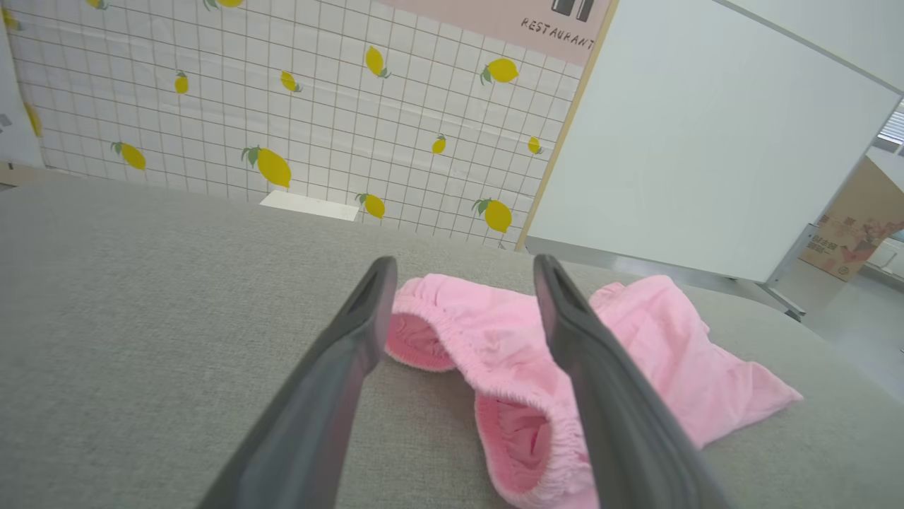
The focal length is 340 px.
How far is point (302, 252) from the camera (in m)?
0.327
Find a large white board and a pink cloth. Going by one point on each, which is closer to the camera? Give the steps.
Large white board: pixel (726, 124), depth ≈ 100.3 cm
Pink cloth: pixel (466, 326), depth ≈ 22.4 cm
Comparison: 22.4 < 100.3
Closer: pink cloth
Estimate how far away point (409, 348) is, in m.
0.242
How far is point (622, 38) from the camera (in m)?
0.869
